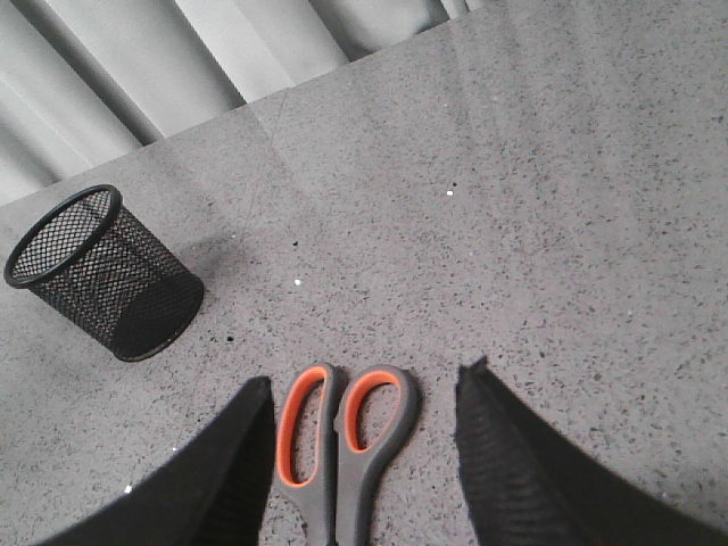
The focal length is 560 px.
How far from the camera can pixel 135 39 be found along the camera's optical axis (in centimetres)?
59.1

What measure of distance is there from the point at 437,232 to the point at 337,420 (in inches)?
5.31

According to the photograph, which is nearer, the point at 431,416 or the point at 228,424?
the point at 228,424

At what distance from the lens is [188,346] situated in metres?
0.385

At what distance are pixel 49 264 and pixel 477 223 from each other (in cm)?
29.1

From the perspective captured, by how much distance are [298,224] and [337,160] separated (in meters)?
0.073

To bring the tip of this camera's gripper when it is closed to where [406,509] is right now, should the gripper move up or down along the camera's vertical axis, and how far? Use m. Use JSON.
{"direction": "down", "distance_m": 0.076}

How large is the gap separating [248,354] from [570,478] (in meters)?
0.301

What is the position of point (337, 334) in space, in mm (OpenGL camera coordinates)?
(-19, -44, -331)

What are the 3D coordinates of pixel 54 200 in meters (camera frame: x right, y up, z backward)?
(-0.388, 0.075, -0.693)

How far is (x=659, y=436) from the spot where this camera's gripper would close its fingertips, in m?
0.155

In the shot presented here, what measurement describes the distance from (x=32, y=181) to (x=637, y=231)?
74.7cm

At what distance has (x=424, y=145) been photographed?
0.423m

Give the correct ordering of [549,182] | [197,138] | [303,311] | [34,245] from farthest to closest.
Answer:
[197,138] > [34,245] > [303,311] > [549,182]

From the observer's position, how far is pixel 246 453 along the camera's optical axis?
0.086m

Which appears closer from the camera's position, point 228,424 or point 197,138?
point 228,424

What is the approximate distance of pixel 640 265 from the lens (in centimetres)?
27.2

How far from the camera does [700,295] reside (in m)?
0.249

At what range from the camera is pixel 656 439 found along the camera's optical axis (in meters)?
0.218

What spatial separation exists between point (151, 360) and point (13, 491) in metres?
0.116

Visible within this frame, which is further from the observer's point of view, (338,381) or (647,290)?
(338,381)

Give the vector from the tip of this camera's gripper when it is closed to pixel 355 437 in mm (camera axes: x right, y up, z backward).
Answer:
(-7, -55, -158)

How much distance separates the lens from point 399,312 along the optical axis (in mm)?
321

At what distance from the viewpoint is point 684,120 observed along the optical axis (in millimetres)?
323

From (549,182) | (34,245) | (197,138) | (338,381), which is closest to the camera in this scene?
(338,381)

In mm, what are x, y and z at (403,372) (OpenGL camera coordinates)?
(18, -56, -280)

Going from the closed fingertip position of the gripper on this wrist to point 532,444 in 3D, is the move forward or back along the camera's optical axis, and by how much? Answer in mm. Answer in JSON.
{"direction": "back", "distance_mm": 36}
